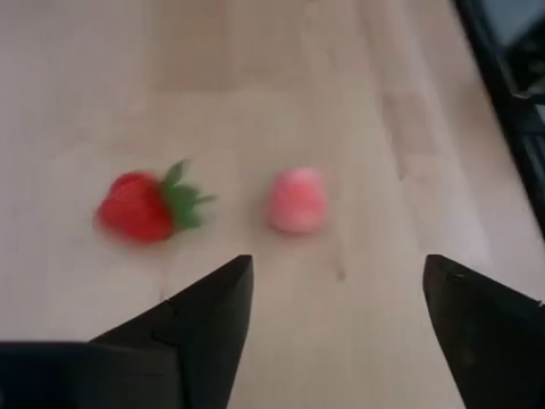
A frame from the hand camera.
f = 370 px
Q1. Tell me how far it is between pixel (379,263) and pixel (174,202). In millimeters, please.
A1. 108 mm

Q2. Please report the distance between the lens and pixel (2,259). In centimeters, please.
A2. 15.7 cm

